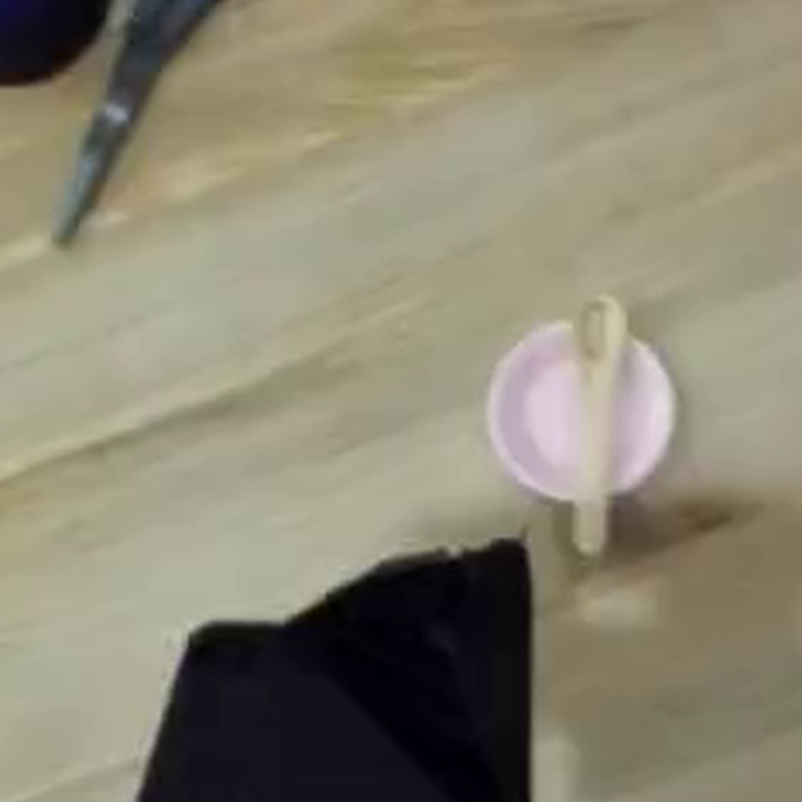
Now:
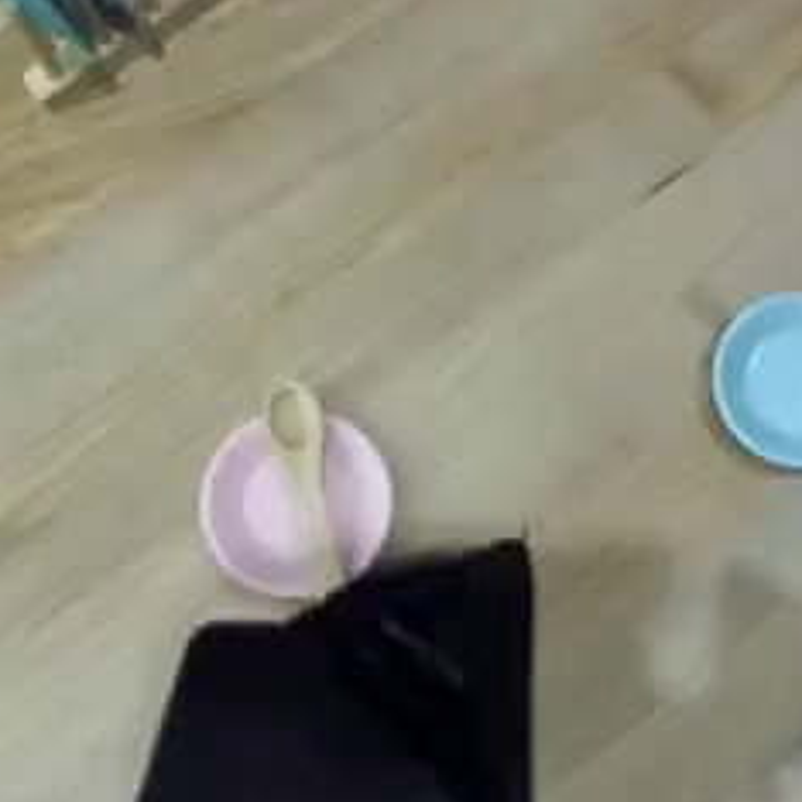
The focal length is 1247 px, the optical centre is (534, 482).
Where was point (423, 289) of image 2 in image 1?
[753, 237]
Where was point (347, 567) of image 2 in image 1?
[611, 484]
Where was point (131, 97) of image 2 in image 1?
out of view
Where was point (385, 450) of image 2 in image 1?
[678, 383]
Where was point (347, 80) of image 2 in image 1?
[733, 17]
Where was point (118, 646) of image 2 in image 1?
[385, 499]
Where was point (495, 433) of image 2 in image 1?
[787, 394]
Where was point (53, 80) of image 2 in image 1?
out of view
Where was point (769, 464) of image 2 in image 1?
out of view
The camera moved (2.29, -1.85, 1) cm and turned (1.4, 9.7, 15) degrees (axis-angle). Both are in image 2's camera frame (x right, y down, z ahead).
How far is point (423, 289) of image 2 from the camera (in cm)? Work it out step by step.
Match in image 1: (753, 237)
Lens distortion: small
Without the rotation = (753, 237) rotated by (-1.4, -9.7, -15) degrees = (476, 250)
Parallax in x = 476 - 423 = 53 px
Pixels from centre = 476 - 534 = -58 px
Depth = (focal length * move right - pixels from centre * move ahead) / parallax = (1247 * 2.29 - (-58) * 1) / 53 = (2855.63 - (-58)) / 53 = 2913.63 / 53 = 55.0 cm
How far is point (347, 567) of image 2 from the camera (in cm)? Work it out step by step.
Match in image 1: (611, 484)
Lens distortion: small
Without the rotation = (611, 484) rotated by (-1.4, -9.7, -15) degrees = (404, 522)
Parallax in x = 404 - 347 = 57 px
Pixels from centre = 404 - 534 = -130 px
Depth = (focal length * move right - pixels from centre * move ahead) / parallax = (1247 * 2.29 - (-130) * 1) / 57 = (2855.63 - (-130)) / 57 = 2985.63 / 57 = 52.4 cm
